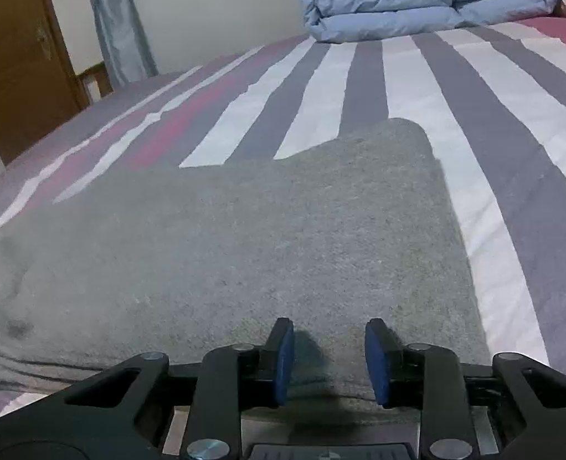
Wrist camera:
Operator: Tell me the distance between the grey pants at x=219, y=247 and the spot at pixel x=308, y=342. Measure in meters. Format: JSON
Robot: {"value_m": 0.078}
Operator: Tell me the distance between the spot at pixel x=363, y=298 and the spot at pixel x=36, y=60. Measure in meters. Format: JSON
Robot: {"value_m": 2.285}
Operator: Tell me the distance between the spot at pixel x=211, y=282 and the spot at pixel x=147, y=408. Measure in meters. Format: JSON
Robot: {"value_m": 0.105}
